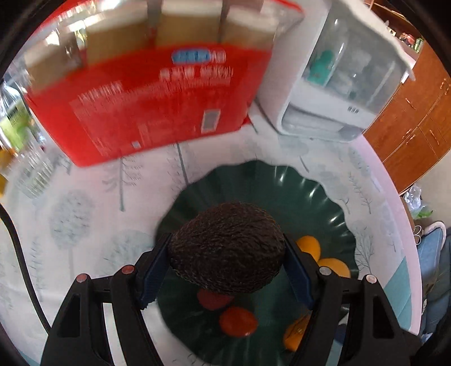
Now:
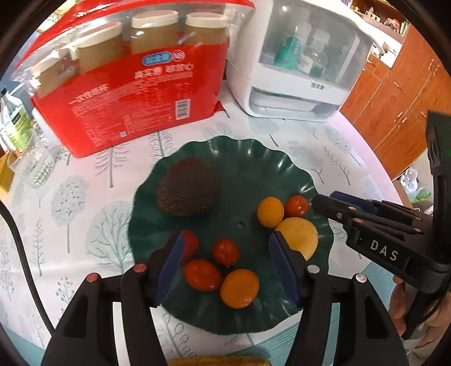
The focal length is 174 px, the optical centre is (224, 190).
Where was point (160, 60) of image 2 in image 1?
[194, 58]
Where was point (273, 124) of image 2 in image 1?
[302, 145]
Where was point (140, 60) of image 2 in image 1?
[168, 56]
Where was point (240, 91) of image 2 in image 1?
[273, 105]
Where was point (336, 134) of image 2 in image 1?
[358, 157]
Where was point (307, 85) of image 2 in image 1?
[344, 108]
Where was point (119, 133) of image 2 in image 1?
[131, 143]
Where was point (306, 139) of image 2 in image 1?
[333, 163]
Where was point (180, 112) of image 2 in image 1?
[206, 123]
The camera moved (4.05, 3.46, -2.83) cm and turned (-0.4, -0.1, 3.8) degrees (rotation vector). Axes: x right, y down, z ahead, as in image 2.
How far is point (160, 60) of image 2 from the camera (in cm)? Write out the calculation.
Match in image 1: (194, 58)
Lens distortion: too large to triangulate
Estimated depth ~ 15.0 cm
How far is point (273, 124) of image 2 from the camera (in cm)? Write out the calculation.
Match in image 1: (302, 145)
Lens distortion: too large to triangulate
Estimated depth ~ 31.1 cm
